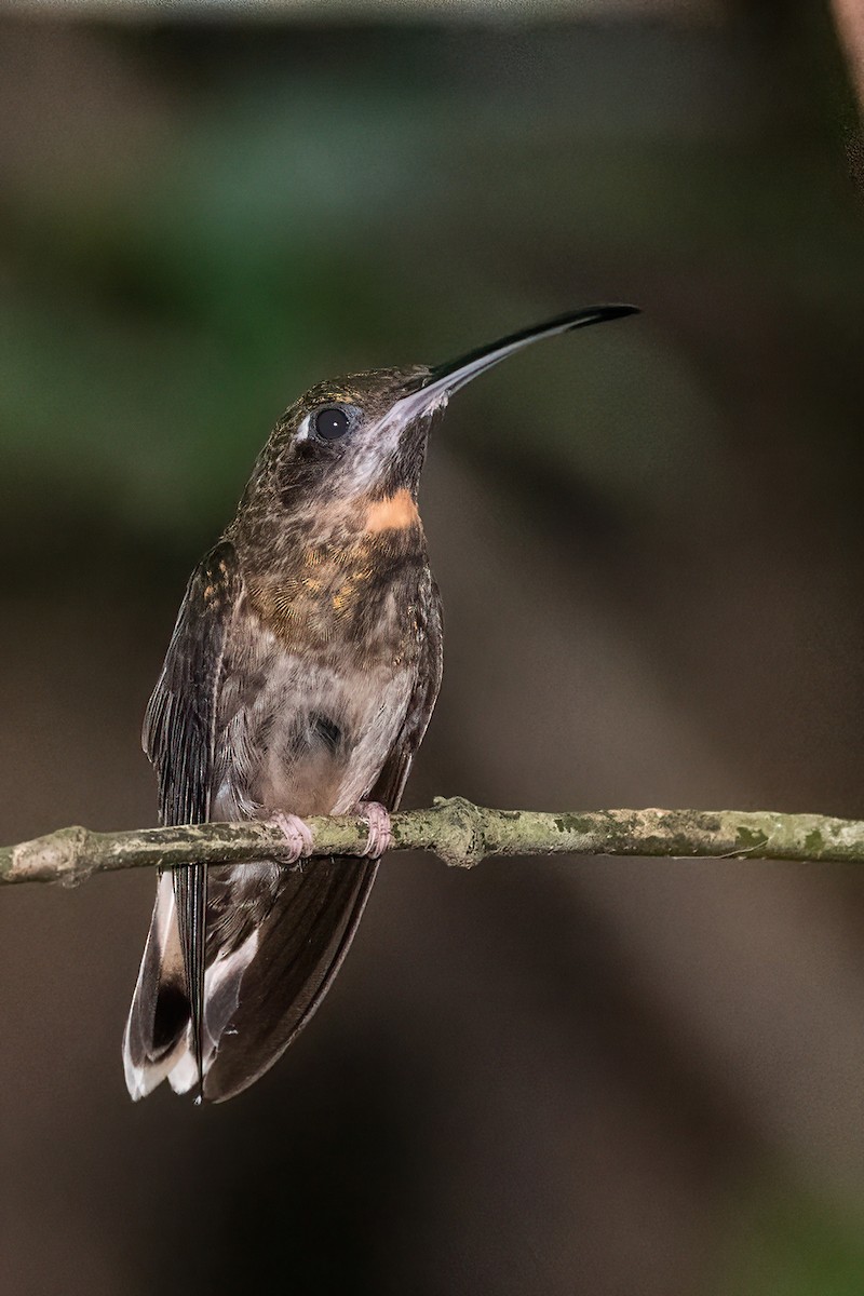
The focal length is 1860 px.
point-to-point distance pixel 822,588–the hummingbird seen at 292,719 = 3.0 in
distance from camera to the hummingbird = 8.9 in
true distance pixel 622,129 to pixel 848,58 = 1.3 in
measured depth of pixel 822,588 = 9.8 in
pixel 622,129 camera range = 9.7 in
lens-to-pixel 848,58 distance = 9.0 in
